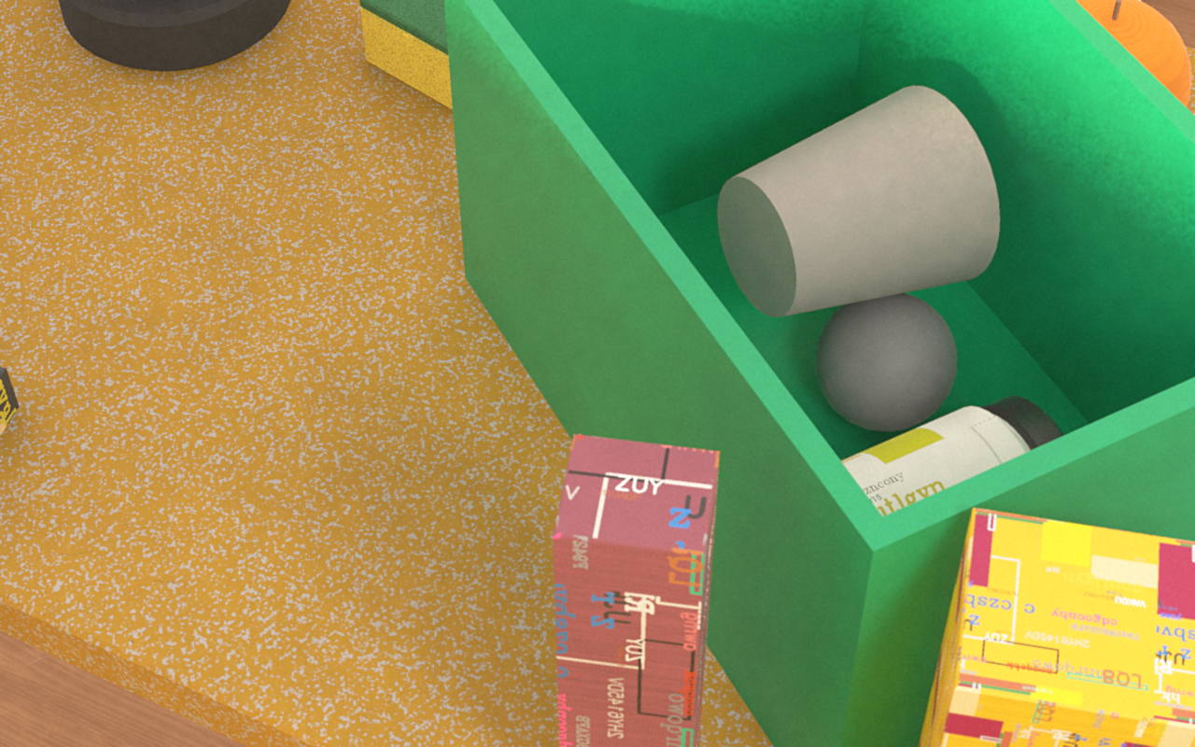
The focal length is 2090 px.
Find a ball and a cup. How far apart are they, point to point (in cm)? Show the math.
Ball: pixel (886, 361), depth: about 81.5 cm
Cup: pixel (864, 209), depth: about 78.7 cm
Difference across the image: about 5.8 cm
Depth difference = 81.5 - 78.7 = 2.8 cm
Straight-line distance = sqrt(difference across the image^2 + depth difference^2) = sqrt(5.8^2 + 2.8^2) = 6.4 cm
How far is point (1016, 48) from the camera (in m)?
0.805
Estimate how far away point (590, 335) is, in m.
0.784
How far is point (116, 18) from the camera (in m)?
0.978
